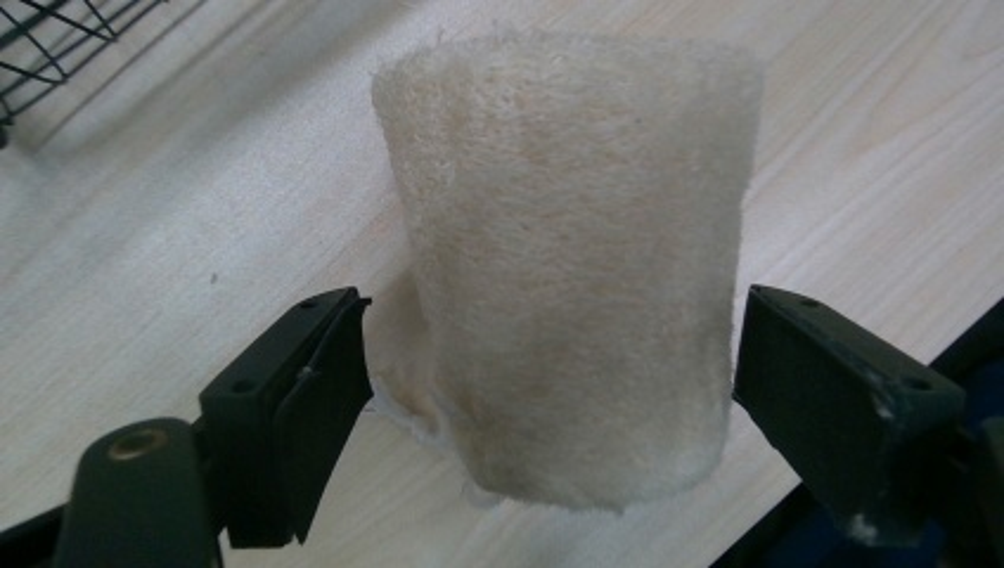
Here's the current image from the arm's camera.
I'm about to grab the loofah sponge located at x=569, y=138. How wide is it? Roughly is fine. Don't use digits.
forty-three millimetres
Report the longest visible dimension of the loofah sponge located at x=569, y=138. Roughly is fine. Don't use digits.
seventy millimetres
